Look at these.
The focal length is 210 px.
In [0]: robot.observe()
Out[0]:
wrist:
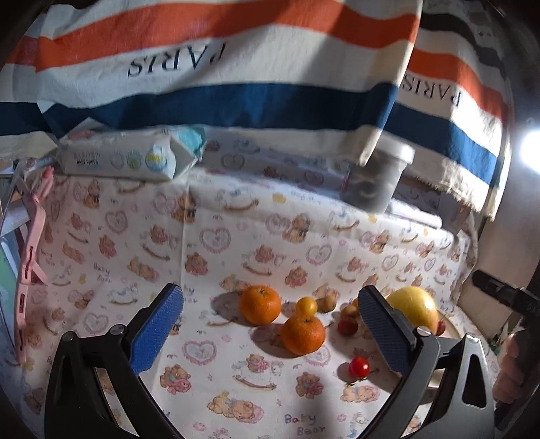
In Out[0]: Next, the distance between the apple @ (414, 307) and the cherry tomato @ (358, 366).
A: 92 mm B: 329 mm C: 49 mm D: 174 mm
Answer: A
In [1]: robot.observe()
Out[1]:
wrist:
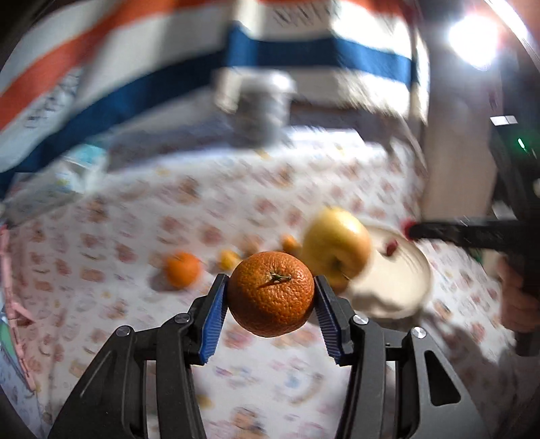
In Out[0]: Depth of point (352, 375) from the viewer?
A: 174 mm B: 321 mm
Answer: A
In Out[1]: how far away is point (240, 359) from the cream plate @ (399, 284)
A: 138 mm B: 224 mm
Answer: B
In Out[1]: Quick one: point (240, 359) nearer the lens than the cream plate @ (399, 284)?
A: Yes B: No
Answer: A
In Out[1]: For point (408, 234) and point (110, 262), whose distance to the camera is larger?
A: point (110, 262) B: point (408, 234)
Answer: A
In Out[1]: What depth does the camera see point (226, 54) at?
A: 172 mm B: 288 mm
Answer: A
